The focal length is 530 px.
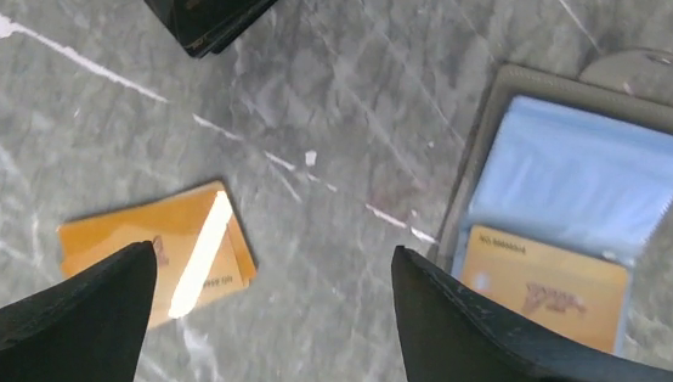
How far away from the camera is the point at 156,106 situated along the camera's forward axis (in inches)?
9.98

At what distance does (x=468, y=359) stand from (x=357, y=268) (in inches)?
7.65

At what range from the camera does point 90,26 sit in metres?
0.242

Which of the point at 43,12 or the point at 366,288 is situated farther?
the point at 366,288

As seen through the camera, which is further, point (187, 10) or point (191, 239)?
point (191, 239)

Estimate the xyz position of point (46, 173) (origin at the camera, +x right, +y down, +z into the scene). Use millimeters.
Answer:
(-148, -9, 256)

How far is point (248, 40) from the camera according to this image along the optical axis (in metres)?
0.250

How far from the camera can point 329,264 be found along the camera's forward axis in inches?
11.00

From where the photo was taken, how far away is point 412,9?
0.829 ft

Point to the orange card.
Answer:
(131, 235)

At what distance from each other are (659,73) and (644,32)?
0.87 inches

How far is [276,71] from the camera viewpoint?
254 millimetres

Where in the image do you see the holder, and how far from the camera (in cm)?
(576,161), 25.7 cm

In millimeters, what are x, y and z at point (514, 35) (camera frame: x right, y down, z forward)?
(85, -74, 259)

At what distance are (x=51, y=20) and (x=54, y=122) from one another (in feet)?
0.160

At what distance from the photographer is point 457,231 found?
10.96 inches

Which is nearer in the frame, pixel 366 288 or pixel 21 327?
pixel 21 327

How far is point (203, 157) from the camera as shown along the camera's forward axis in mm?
261

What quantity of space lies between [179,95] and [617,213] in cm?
22.4
